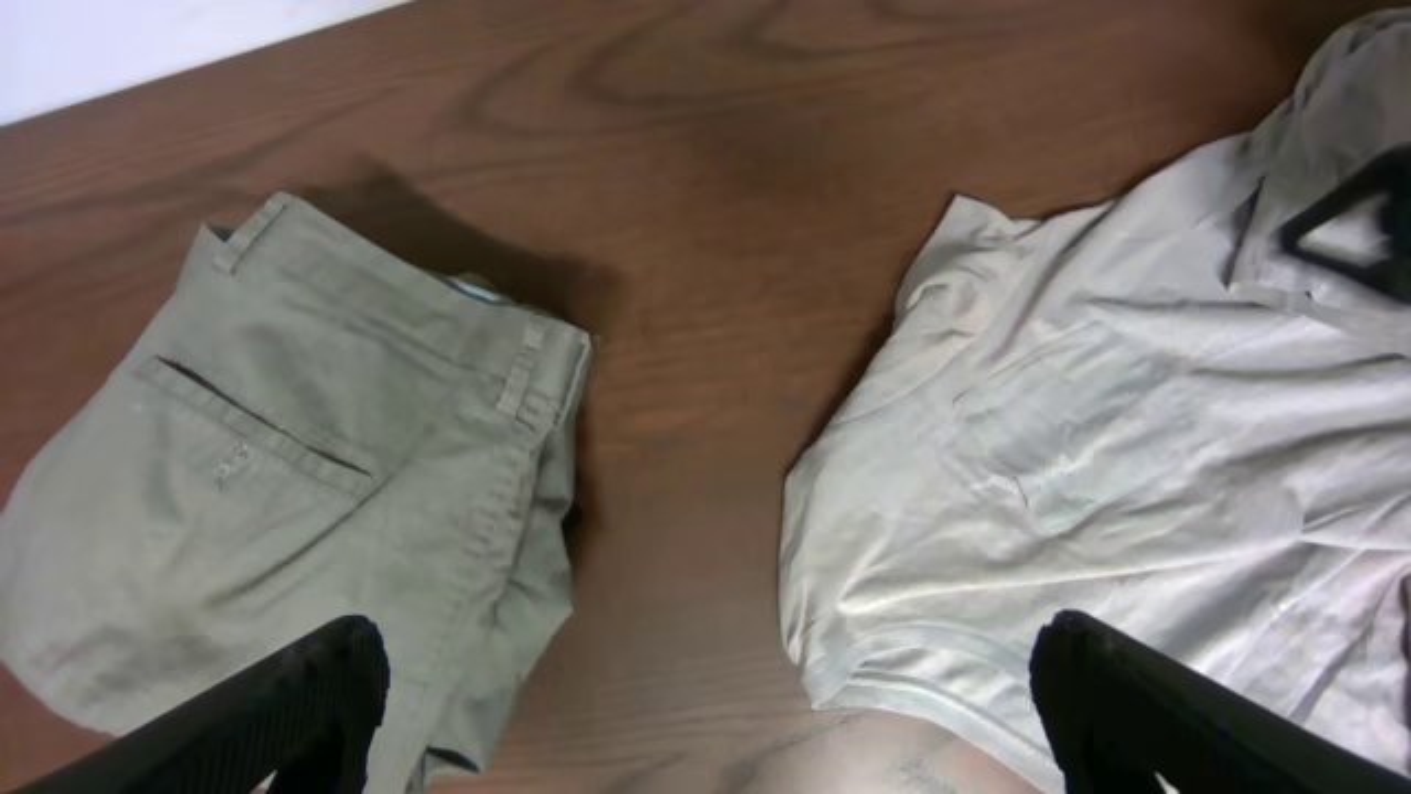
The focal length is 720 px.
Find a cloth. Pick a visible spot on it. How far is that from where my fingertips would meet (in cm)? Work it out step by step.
Where the fingertips would meet: pixel (702, 650), depth ≈ 9.5 cm
Cloth: pixel (305, 473), depth ≈ 33.8 cm
Forward = object depth − fingertip depth = 33.8 − 9.5 = 24.3 cm
Right of the fingertips ≈ -19.1 cm
Down from the fingertips ≈ 0.2 cm
Total distance = √(forward² + right² + down²) = √(24.3² + (-19.1)² + 0.2²) = 30.9 cm
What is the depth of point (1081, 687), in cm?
8.5
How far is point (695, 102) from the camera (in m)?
0.477
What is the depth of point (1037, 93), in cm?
45.0
